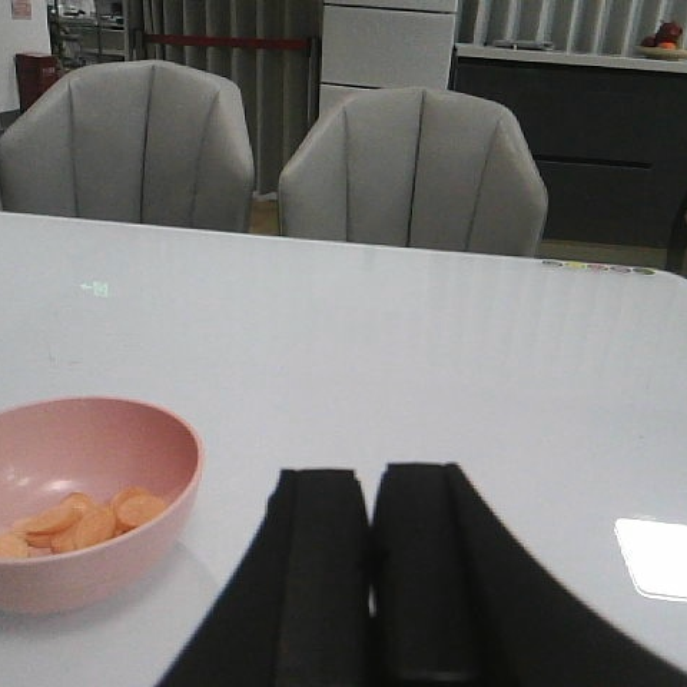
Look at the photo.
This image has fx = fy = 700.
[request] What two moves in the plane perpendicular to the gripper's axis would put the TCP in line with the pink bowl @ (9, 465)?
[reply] 188 millimeters to the left and 131 millimeters down
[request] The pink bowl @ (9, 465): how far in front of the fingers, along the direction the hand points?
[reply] ~229 millimeters
